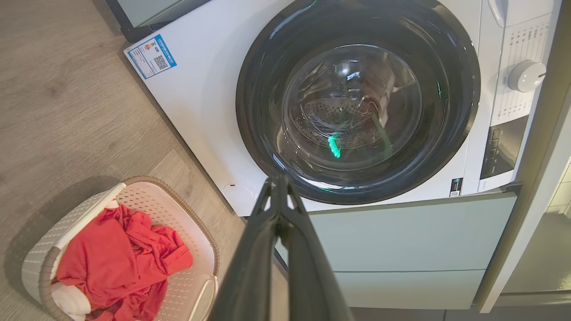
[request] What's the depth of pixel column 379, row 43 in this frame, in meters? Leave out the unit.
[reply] 0.388
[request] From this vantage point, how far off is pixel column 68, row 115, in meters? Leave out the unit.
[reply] 0.408
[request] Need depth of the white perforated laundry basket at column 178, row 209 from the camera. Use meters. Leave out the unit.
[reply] 0.445
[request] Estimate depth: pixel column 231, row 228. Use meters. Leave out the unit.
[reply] 0.816
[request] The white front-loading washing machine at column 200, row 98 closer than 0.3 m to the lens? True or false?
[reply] False
